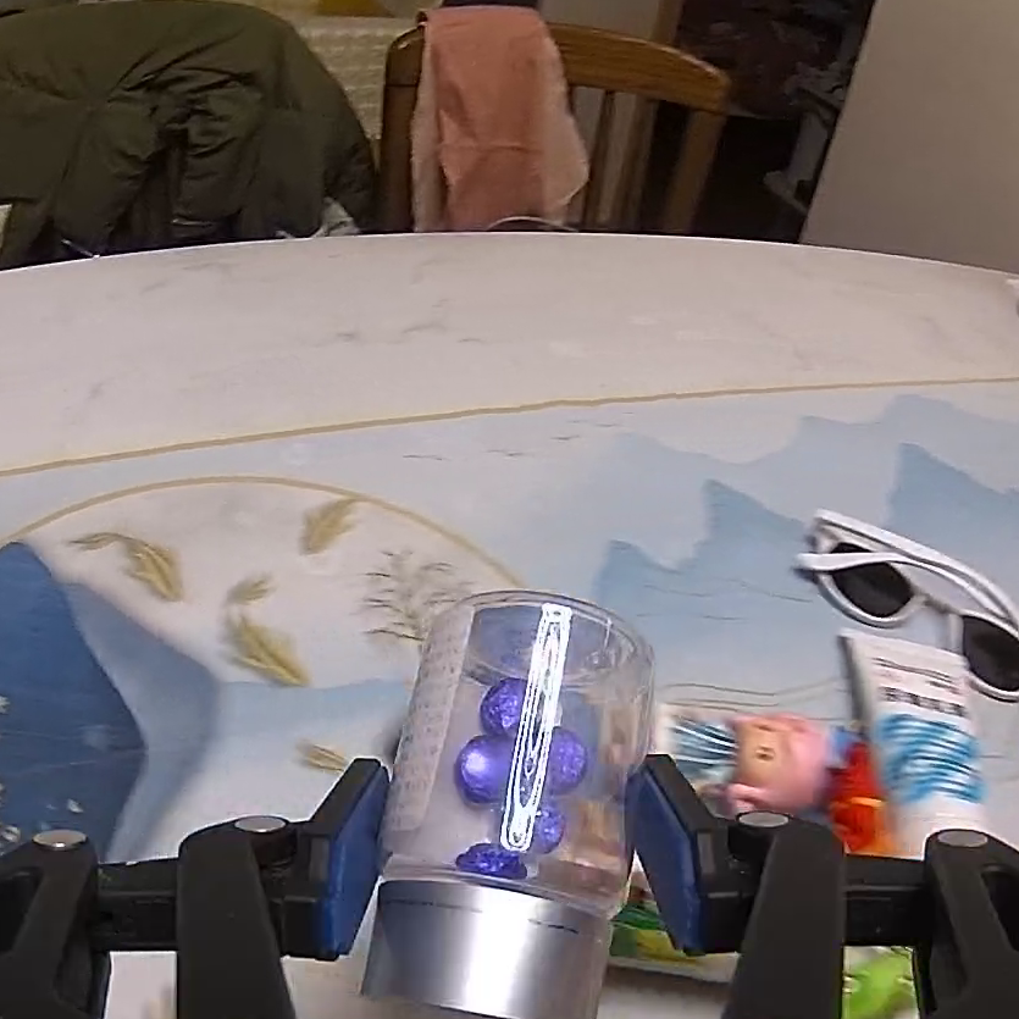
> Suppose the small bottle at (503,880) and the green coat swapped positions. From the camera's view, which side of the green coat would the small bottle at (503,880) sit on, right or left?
left
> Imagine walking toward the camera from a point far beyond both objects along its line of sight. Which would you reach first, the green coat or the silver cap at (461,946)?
the green coat
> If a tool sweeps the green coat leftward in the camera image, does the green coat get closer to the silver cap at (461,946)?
no
